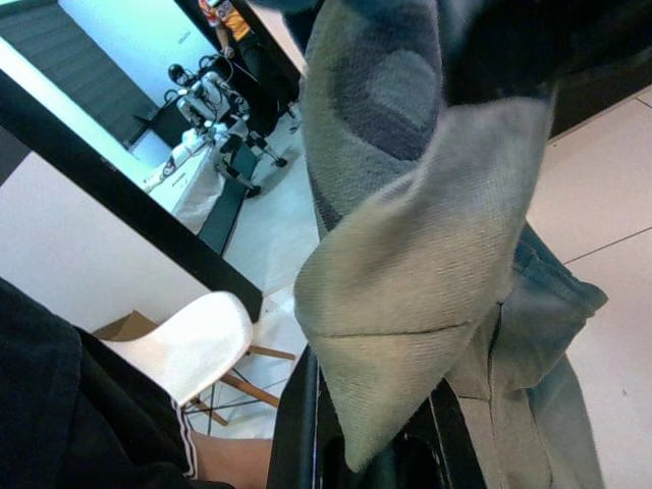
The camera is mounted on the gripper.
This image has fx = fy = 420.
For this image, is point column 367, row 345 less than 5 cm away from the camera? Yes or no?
no

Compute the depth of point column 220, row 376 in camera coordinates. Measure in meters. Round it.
0.91 m

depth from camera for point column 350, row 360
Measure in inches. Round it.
3 in

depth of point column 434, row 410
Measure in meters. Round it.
0.07 m

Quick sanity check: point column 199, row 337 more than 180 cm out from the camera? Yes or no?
no

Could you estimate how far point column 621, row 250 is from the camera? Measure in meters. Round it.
0.90 m

